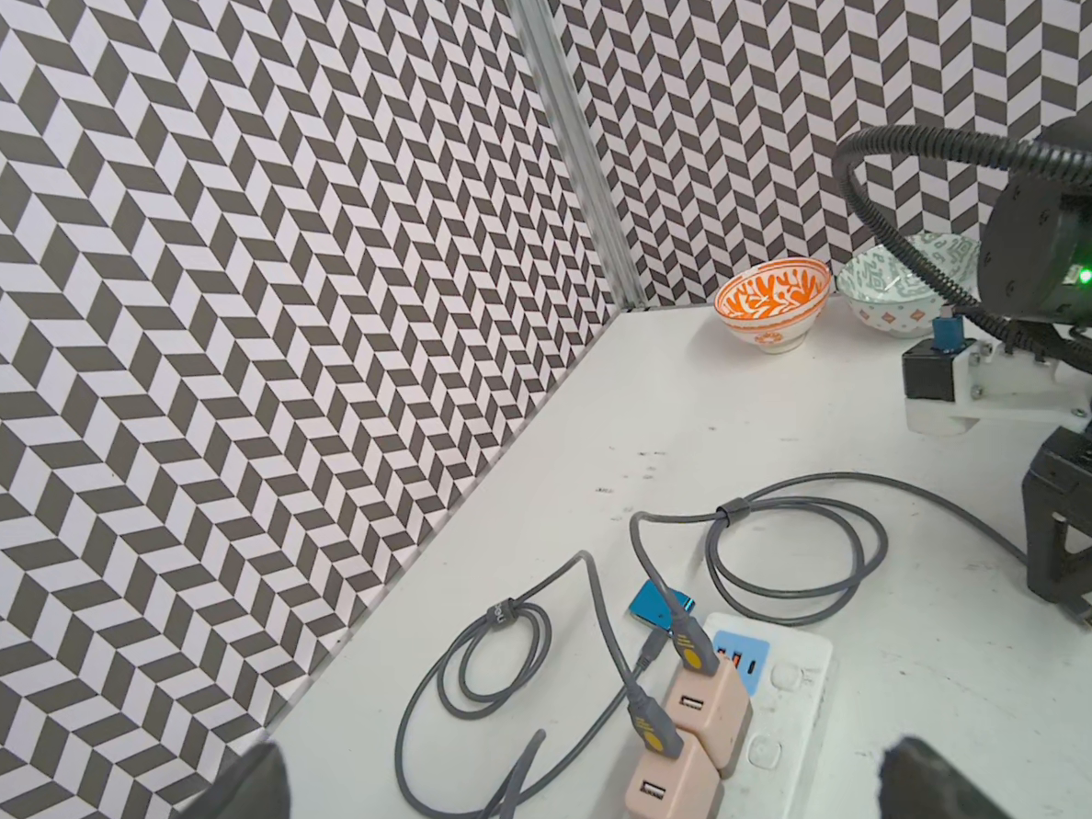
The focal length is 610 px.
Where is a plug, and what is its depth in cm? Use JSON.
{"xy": [676, 785], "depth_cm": 29.2}
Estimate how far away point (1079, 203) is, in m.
0.211
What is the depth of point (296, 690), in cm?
53.8
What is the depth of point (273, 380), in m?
0.517
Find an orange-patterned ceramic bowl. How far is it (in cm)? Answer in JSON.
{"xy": [774, 299], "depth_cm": 64.1}
